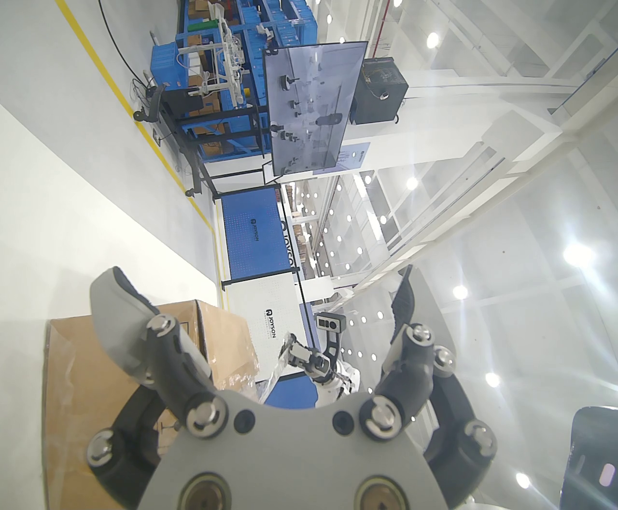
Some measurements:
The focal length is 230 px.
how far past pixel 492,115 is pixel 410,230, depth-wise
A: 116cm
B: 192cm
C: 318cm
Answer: B: 192cm
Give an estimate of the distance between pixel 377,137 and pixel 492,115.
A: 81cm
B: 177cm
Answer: B: 177cm
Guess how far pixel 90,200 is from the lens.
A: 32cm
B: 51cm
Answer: A: 32cm
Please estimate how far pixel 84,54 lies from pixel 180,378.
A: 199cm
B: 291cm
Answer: A: 199cm
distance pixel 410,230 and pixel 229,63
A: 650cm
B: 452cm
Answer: B: 452cm
